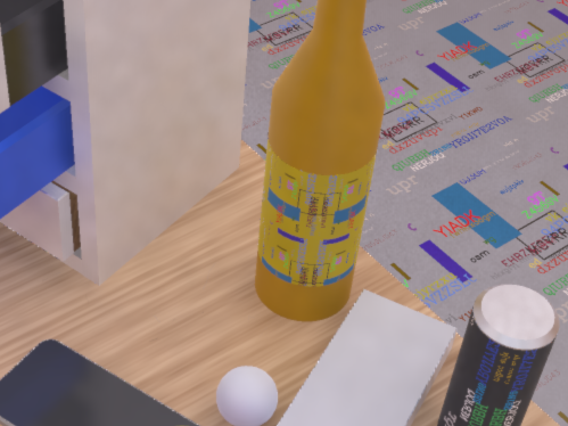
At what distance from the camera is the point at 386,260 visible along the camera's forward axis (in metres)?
1.929

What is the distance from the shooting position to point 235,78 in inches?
34.63

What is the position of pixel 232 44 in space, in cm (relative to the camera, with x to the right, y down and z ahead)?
(-4.0, -13.0, 85.2)

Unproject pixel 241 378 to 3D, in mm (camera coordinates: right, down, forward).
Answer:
(-29, 112, 741)

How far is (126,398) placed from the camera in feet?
2.503

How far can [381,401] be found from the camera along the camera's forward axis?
759 millimetres

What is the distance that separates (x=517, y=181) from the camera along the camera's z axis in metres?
2.108

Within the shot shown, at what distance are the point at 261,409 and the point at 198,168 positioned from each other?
9.40 inches

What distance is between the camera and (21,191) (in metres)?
0.753

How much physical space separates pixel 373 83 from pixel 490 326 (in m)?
0.173

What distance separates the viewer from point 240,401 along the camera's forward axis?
2.412ft

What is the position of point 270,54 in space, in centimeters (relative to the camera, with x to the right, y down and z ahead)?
(-2.9, -33.8, 234.5)

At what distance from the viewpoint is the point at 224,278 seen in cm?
86.4

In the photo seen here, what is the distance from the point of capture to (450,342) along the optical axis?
0.804m
